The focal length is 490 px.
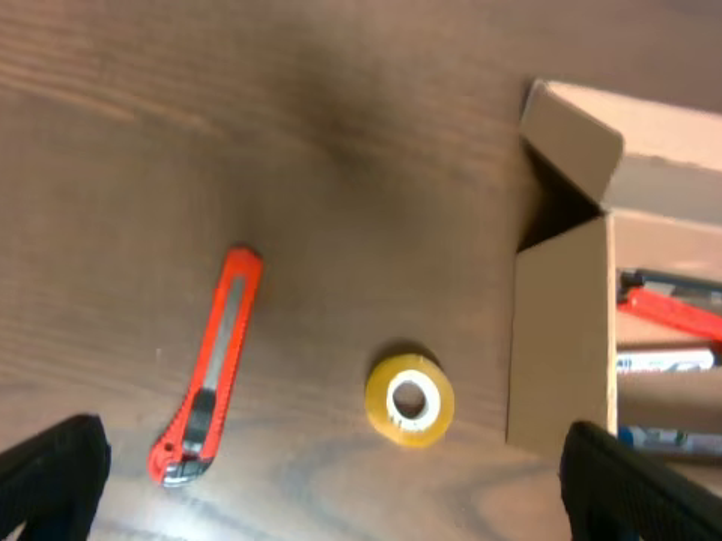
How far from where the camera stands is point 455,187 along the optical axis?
36.5 cm

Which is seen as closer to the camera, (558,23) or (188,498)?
(188,498)

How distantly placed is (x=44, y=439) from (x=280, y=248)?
25.4 centimetres

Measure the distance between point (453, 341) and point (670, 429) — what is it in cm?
16.6

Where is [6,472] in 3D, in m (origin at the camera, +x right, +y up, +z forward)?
(-0.053, -0.030, 0.069)

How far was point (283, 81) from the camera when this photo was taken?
0.353 meters

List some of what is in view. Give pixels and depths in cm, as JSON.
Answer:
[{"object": "cutter", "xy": [208, 368], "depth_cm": 29.5}, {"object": "tape roll", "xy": [409, 401], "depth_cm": 32.6}]

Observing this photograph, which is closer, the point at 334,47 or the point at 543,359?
the point at 543,359

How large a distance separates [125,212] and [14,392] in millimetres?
128

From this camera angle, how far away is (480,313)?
34.9cm

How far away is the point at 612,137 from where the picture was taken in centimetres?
27.3

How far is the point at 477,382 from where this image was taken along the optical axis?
1.111ft

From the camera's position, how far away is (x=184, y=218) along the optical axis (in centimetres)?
32.0

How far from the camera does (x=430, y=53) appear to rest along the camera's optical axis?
1.254 feet

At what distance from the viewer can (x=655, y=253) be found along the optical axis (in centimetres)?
32.7

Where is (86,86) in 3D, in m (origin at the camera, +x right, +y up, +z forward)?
(-0.189, 0.127, 0.324)

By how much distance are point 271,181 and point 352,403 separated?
0.527 ft

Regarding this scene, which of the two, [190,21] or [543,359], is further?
[190,21]
